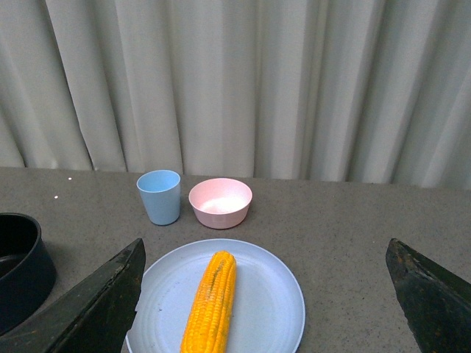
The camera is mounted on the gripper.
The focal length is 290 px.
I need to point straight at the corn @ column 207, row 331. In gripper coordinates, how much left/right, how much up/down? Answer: left 3.9 centimeters, down 22.9 centimeters
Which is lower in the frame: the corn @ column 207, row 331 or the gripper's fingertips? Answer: the corn @ column 207, row 331
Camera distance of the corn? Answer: around 31.4 centimeters
